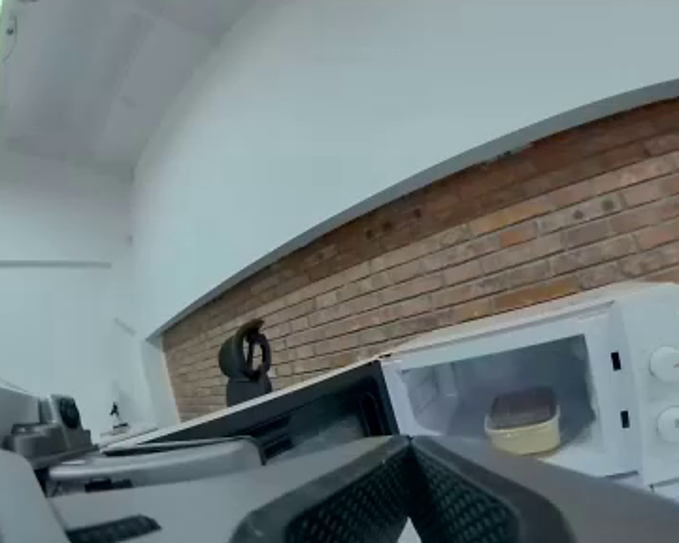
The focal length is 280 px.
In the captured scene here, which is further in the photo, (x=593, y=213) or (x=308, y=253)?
(x=308, y=253)

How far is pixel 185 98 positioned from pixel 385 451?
101.73 inches

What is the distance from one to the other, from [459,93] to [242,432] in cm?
86.7

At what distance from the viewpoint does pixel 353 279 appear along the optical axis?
3.429 ft

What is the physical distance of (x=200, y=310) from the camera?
186.2 cm

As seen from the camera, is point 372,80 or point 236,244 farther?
point 236,244

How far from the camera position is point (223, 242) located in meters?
1.390

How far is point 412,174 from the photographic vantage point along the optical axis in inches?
29.65

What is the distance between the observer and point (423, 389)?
1.724ft

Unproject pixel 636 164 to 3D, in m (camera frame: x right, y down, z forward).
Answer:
(0.736, -0.308, 0.470)

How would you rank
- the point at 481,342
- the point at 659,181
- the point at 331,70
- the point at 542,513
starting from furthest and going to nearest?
the point at 331,70, the point at 659,181, the point at 481,342, the point at 542,513

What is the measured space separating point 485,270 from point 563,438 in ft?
1.710

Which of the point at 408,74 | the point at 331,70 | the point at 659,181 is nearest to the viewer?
the point at 659,181

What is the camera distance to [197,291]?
1593 mm

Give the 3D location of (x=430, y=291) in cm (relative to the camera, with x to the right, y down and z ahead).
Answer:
(28.0, 5.9, 84.6)

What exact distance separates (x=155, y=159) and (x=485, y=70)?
257.1 centimetres

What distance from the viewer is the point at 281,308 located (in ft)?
4.292

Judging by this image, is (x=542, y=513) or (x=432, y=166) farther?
(x=432, y=166)

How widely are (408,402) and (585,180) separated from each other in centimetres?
72.0

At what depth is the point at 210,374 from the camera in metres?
1.819

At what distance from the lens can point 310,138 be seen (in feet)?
3.348

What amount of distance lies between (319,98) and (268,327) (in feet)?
3.293

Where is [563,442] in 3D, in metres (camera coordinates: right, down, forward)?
(0.313, 0.247, 0.285)
